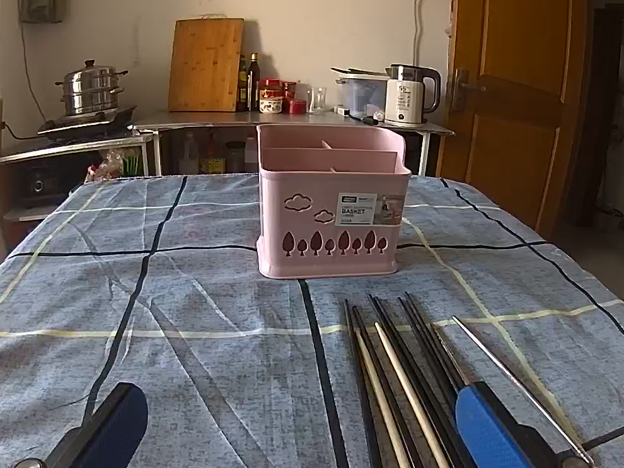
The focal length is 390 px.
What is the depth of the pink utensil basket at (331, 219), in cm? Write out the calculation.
Real size ≈ 14.1 cm
Opposite edges: (260, 202), (403, 202)
Apparent size = 403 − 260 = 143 px
Depth = focal length × real size ÷ apparent size = 390 × 14.1 ÷ 143 = 38.5 cm
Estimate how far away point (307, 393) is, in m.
0.26
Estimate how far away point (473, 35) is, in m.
1.25
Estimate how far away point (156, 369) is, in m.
0.27
